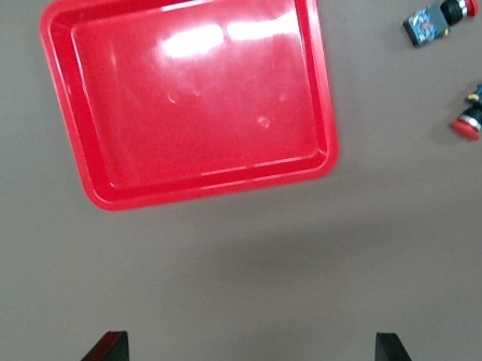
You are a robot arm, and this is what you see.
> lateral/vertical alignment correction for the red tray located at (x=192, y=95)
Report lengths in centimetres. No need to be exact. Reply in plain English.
The in-plane displacement between the gripper axis and the red tray amounts to 10 cm to the left and 14 cm up.
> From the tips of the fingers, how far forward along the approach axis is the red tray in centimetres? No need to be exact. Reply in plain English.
The red tray lies ahead of the gripper tips, along the gripper axis, by 38 cm.
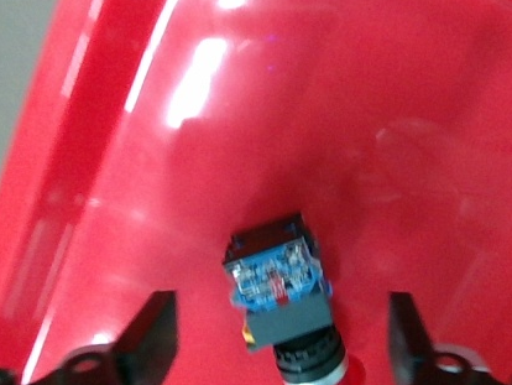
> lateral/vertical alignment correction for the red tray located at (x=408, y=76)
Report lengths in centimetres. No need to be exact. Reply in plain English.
The in-plane displacement between the gripper axis and the red tray located at (x=408, y=76) amounts to 5 cm to the right and 8 cm up.
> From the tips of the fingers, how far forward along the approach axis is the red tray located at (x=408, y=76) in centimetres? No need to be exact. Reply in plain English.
The red tray located at (x=408, y=76) lies ahead of the gripper tips, along the gripper axis, by 4 cm.
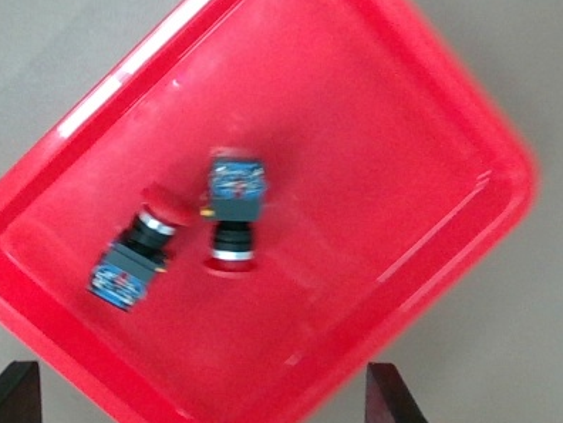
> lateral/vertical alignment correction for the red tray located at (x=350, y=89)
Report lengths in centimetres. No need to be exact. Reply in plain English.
The in-plane displacement between the gripper axis and the red tray amounts to 9 cm to the right and 10 cm up.
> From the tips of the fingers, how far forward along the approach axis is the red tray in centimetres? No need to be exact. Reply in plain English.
The red tray lies ahead of the gripper tips, along the gripper axis, by 22 cm.
